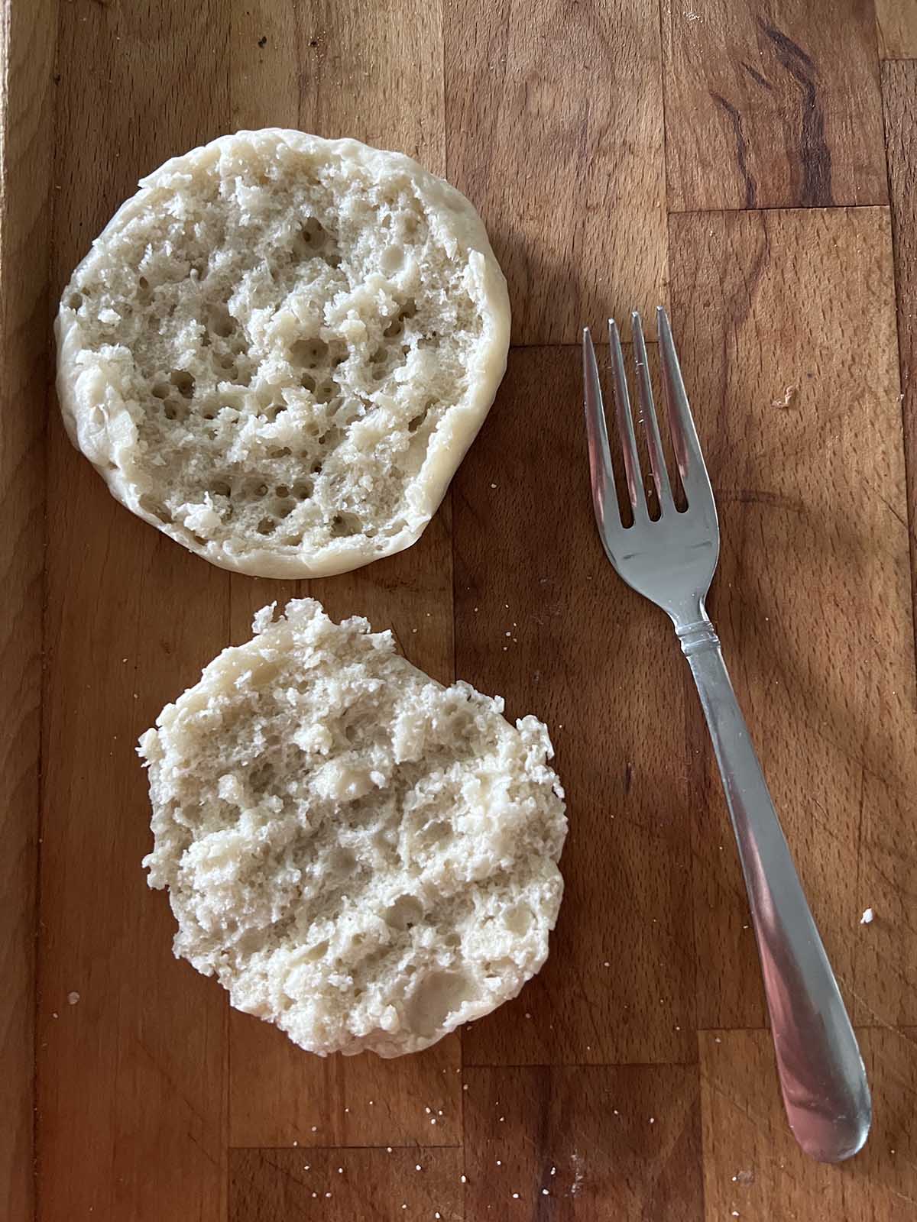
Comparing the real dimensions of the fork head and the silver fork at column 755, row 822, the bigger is the silver fork.
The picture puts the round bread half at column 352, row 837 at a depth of 37.9 cm.
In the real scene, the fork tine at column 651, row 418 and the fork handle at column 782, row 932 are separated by 11.5 cm, point to point.
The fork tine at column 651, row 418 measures 0.3 cm across.
